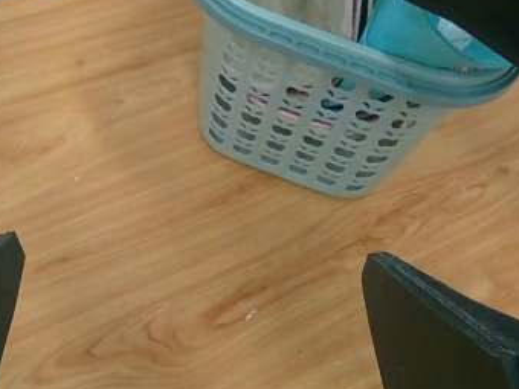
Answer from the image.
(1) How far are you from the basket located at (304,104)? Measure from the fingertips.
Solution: 23.6cm.
